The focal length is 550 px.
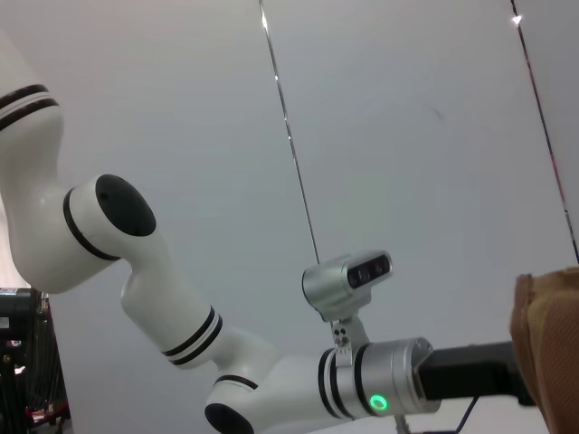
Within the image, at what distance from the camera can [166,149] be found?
32.41 inches

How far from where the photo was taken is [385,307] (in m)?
0.83

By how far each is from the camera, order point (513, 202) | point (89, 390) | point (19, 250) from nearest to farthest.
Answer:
point (19, 250) → point (89, 390) → point (513, 202)

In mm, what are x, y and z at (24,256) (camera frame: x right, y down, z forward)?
(-219, 31, 447)

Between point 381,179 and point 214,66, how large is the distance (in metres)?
0.31

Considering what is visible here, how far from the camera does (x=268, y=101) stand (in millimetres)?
845

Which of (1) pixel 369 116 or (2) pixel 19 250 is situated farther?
(1) pixel 369 116

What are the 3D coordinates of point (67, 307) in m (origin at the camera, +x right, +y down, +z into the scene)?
(-0.324, 0.128, 0.784)

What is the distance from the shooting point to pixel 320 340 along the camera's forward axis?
2.667 ft

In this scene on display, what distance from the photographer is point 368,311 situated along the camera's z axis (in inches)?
32.45

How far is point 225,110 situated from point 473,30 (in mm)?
419

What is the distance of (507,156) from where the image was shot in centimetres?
87.0

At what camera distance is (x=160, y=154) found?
82.2cm

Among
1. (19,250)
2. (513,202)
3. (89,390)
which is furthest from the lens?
(513,202)

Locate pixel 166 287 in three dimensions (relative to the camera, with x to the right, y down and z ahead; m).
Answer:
(-0.117, 0.062, 0.496)

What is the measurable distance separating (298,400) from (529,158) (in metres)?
0.58

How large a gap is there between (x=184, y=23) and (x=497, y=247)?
59.2cm

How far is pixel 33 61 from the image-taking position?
0.82m

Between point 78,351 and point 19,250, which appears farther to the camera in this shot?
point 78,351

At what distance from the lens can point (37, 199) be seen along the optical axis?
44.5 centimetres

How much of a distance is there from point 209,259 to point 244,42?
34.0 cm

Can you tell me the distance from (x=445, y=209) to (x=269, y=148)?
28.9 cm

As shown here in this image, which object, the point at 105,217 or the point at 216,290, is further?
the point at 216,290
